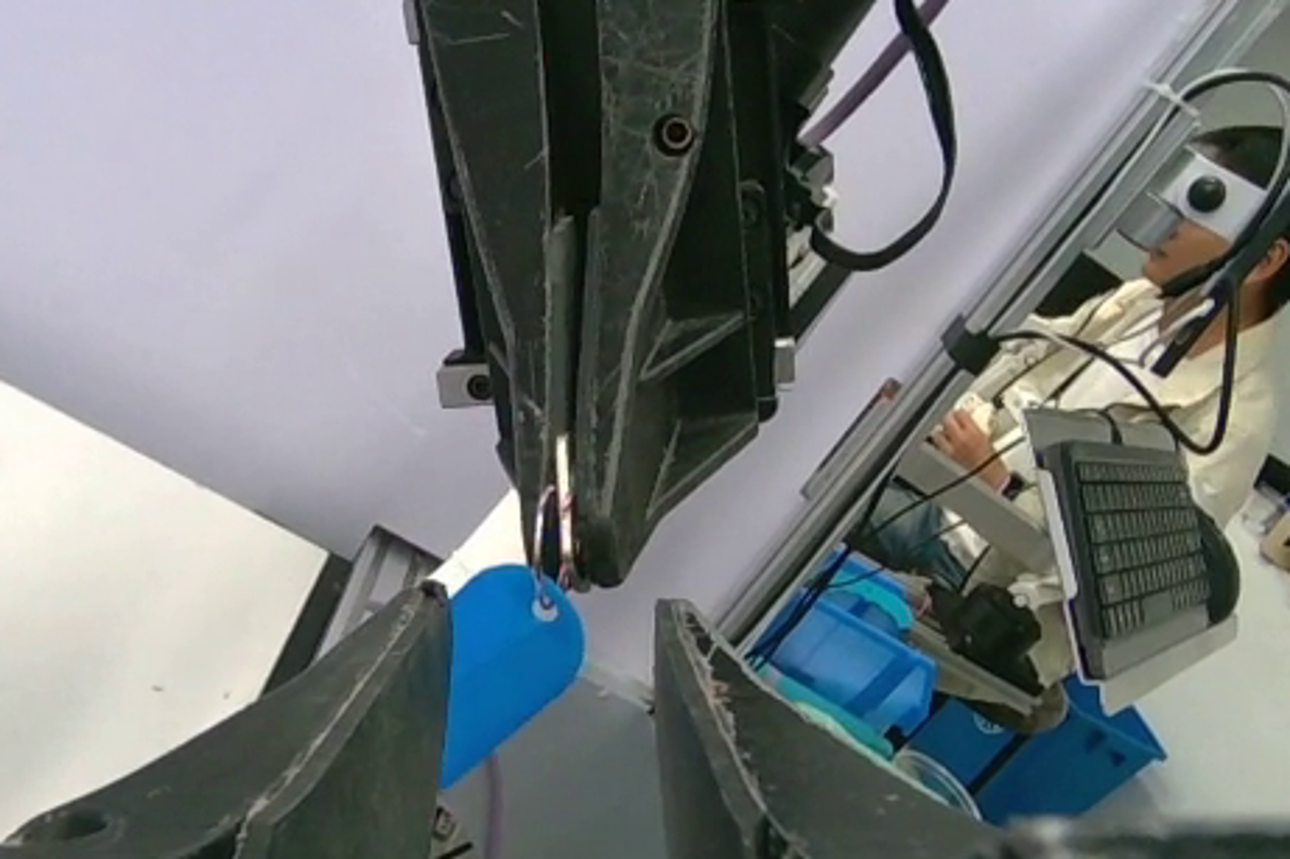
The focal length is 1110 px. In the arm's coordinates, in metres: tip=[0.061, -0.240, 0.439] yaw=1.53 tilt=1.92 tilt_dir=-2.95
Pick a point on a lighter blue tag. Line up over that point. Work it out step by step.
Lighter blue tag: pixel (516, 650)
Where the gripper would land: below the image
Error right in the image ≈ 0.003 m
Error up in the image ≈ 0.008 m
Image right, in the arm's axes = (cos(yaw), sin(yaw)) = (cos(1.53), sin(1.53)) = (0.041, 0.999)
Image up, in the arm's axes = (-sin(yaw), cos(yaw)) = (-0.999, 0.041)
Move = error right * image right + error up * image up = 0.003 * (0.041, 0.999) + 0.008 * (-0.999, 0.041) = (-0.008, 0.003) m
Goal = tip + move = (0.061, -0.240) + (-0.008, 0.003) = (0.053, -0.237) m
Length of the move = sqrt((-0.008)^2 + 0.003^2) = 0.009 m
Lined up to begin with (within 0.02 m)? 0.009 < 0.02, so yes
